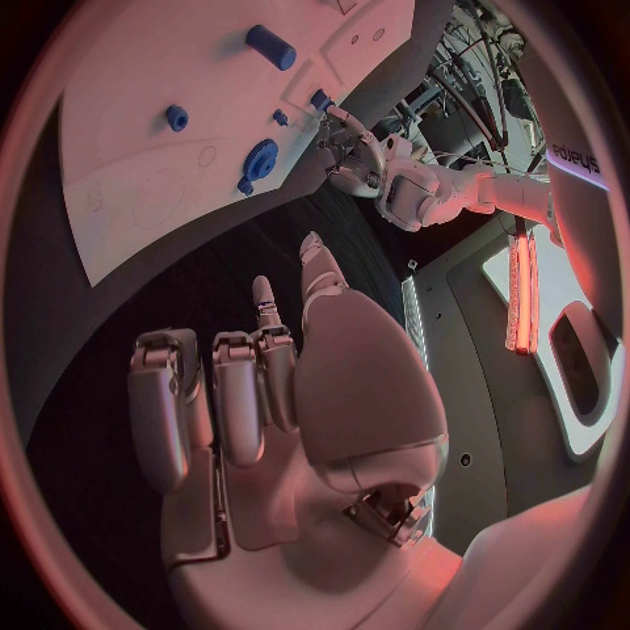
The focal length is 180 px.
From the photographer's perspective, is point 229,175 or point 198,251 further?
point 198,251

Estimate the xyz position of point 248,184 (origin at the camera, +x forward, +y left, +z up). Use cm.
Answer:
(23.6, 9.5, 16.2)

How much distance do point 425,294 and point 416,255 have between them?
610 mm

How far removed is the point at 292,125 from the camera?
0.213 meters

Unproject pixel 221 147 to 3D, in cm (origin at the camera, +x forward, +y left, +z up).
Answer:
(14.9, 9.9, 14.9)

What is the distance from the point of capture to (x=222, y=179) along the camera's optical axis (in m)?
0.195

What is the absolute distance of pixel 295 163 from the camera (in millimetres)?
355

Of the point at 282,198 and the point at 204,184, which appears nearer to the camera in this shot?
the point at 204,184

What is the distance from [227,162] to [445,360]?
69.12 inches

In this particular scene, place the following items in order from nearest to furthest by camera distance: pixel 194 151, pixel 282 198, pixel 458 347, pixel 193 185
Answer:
pixel 194 151
pixel 193 185
pixel 282 198
pixel 458 347

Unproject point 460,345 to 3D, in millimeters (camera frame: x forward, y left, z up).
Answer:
(1237, -1340, -226)

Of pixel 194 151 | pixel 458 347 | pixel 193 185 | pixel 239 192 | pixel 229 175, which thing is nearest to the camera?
pixel 194 151

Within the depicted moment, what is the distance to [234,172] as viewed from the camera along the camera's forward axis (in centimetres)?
20.5

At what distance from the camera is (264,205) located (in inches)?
16.45

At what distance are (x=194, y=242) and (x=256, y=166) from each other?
152 mm

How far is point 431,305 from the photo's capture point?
175.8 cm

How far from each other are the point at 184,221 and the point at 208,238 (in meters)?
0.112

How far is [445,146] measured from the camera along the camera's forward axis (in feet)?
2.894

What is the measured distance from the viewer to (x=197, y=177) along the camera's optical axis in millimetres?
154

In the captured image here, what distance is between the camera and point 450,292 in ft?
5.414

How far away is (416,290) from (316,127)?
90.27 inches

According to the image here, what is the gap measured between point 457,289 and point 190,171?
2.323 meters

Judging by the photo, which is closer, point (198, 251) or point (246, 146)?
point (246, 146)
